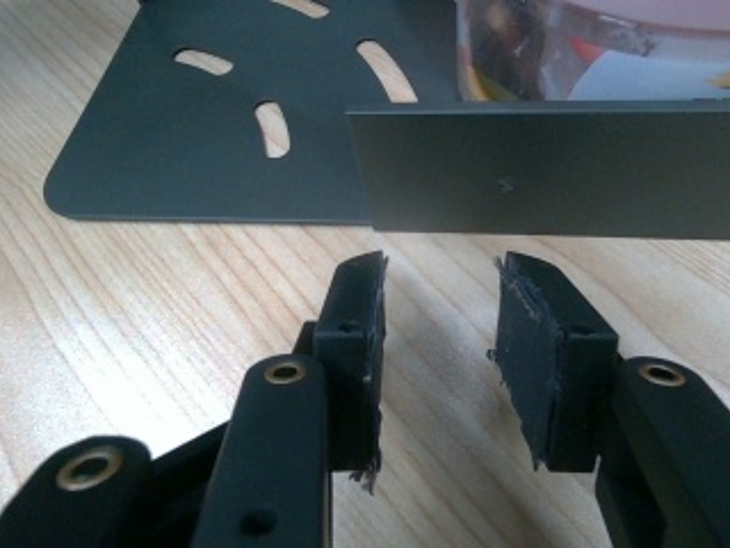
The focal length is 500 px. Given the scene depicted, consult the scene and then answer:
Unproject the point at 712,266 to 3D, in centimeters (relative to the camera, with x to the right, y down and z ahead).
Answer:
(8.1, -0.2, 11.1)

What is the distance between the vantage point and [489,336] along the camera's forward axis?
111 millimetres

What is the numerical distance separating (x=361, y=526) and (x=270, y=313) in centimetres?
5.2

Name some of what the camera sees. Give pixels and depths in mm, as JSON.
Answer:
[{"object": "jar", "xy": [690, 51], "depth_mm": 78}]

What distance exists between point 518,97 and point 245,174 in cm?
7.9

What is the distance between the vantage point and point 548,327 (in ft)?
0.230

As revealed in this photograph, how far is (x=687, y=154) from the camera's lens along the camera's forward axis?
0.090 metres

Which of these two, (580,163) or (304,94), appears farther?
(304,94)

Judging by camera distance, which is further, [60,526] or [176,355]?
[176,355]

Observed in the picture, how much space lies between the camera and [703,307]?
10.6 centimetres

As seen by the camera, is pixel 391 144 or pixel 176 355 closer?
pixel 391 144

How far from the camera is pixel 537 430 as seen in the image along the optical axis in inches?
2.93

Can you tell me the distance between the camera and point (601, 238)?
0.388 ft

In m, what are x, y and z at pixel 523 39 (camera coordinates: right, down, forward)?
(0.031, -0.046, 0.095)

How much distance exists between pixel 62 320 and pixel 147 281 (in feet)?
0.075

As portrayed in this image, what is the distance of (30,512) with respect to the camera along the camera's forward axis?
0.053 m

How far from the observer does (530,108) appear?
88mm
